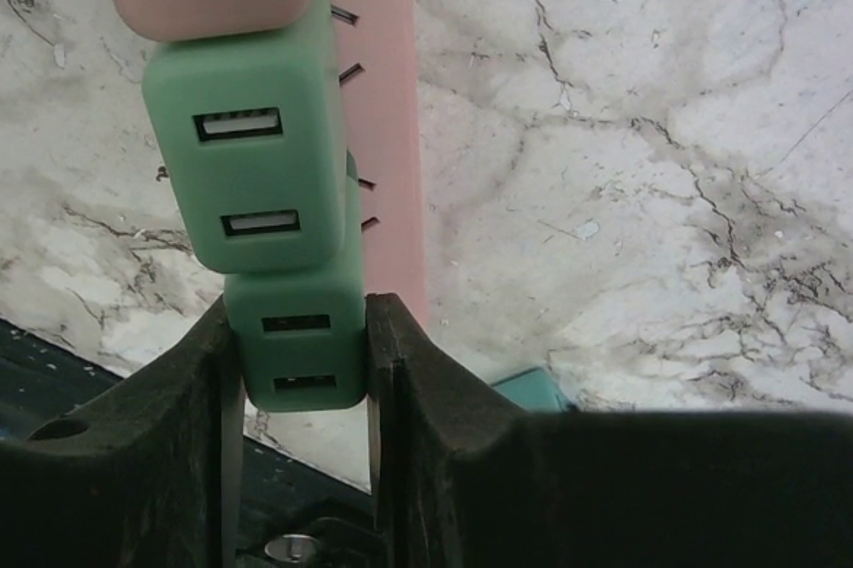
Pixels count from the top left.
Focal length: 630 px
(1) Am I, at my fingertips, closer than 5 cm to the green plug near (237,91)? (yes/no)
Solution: no
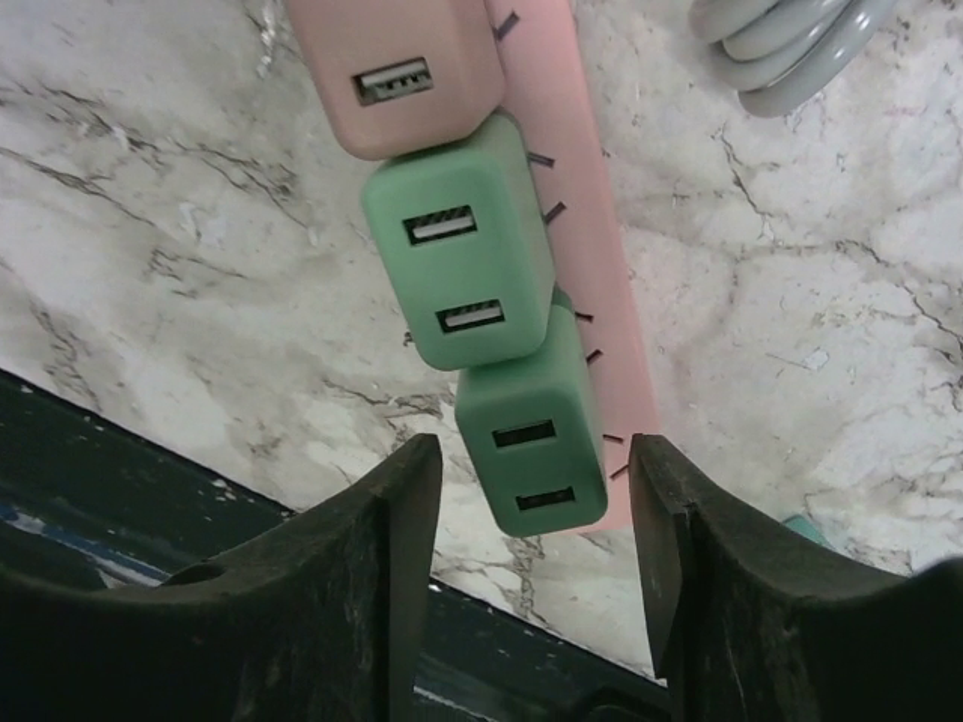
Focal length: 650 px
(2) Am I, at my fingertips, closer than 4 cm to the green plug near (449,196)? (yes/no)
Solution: no
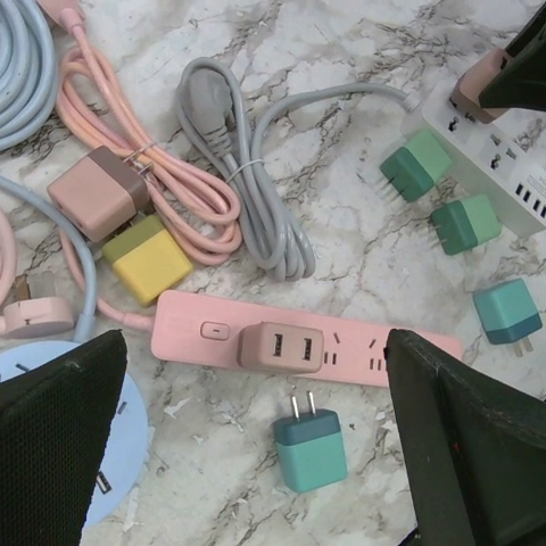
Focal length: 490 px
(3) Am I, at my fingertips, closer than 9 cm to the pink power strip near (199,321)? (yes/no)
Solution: no
